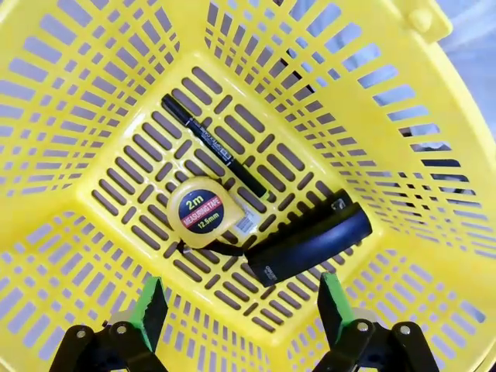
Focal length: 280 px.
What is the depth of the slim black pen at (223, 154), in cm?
25.6
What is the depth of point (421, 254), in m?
0.229
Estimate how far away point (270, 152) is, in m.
0.262
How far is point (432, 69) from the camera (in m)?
0.087
